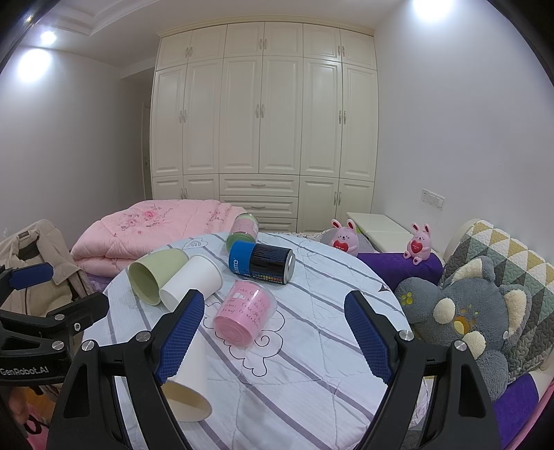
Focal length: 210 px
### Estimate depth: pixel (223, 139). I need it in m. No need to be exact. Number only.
1.9

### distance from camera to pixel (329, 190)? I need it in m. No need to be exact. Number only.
2.0

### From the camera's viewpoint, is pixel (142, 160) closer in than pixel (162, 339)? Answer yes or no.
No

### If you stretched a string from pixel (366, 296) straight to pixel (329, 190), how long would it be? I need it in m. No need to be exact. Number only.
1.8

